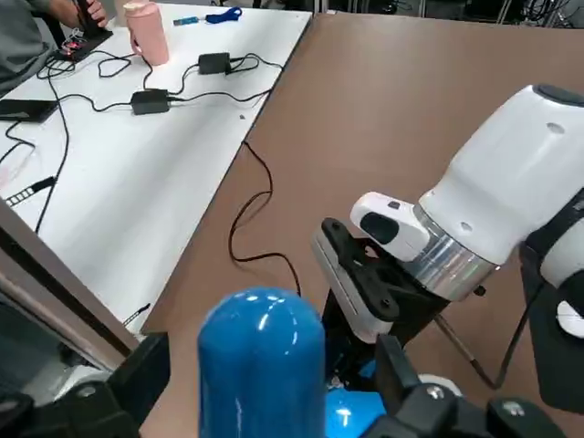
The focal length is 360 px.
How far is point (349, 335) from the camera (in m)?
0.329
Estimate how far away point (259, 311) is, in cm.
12.0
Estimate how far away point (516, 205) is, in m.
0.258
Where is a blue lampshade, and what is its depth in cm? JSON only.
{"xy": [262, 360], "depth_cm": 11.3}
